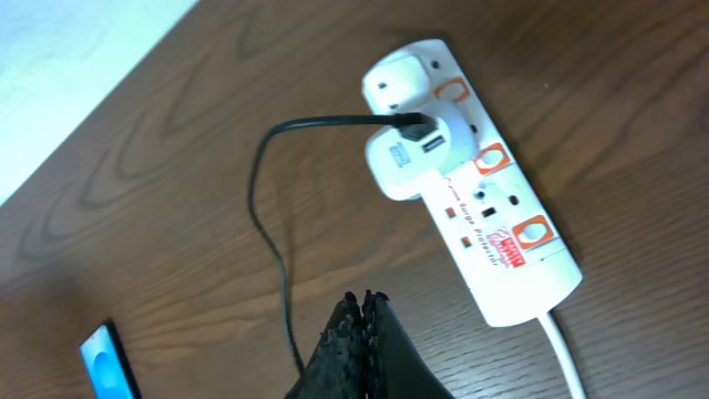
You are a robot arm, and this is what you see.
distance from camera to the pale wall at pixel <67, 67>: 0.41 m
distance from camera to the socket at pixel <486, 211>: 0.24 m
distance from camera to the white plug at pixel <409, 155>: 0.23 m
